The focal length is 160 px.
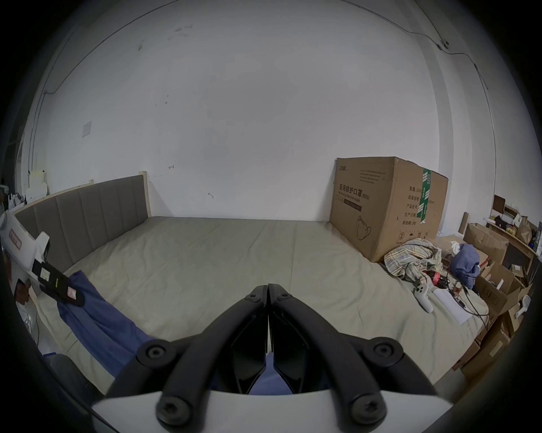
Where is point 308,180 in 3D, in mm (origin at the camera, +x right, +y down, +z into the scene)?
(271, -266, 1130)

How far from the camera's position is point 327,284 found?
0.52m

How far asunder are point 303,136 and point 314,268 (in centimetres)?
88.2

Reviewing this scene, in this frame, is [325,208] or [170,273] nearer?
[170,273]

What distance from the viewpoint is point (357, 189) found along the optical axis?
82.3cm

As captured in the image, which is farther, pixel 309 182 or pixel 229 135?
pixel 309 182

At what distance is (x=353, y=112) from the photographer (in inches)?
37.79

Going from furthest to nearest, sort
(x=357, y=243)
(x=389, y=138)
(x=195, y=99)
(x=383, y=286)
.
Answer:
(x=389, y=138) > (x=195, y=99) > (x=357, y=243) > (x=383, y=286)

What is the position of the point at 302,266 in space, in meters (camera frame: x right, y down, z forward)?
(0.127, 0.200, 0.625)

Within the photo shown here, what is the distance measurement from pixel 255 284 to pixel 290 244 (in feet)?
1.15

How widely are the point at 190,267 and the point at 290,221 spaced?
2.540 feet

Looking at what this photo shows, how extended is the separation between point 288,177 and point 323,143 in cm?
36.4

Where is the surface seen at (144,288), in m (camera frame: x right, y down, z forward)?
(-0.433, 0.243, 0.399)

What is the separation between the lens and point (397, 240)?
617 mm

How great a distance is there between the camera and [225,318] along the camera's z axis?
0.213ft

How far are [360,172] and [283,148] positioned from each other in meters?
0.54

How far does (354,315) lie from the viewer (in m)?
0.37

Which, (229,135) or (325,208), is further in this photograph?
(325,208)

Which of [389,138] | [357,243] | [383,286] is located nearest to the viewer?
[383,286]

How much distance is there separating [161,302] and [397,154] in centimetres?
181.3

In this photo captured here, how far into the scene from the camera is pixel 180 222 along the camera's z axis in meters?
1.03

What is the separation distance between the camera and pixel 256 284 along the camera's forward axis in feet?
1.68

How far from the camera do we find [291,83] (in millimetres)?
888
